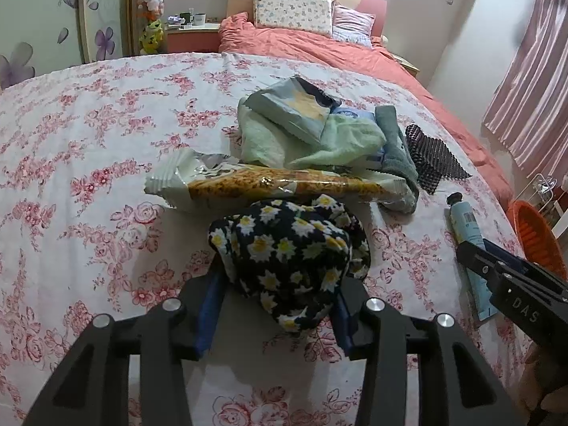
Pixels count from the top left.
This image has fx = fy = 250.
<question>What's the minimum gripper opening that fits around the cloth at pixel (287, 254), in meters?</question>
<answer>Roughly 0.058 m</answer>
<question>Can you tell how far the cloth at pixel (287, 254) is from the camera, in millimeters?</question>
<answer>Roughly 90 mm</answer>
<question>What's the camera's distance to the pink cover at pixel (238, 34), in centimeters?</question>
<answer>Roughly 124.6 cm</answer>
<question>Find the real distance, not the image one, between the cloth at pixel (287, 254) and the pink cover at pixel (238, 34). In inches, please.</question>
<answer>Roughly 61.9 in</answer>
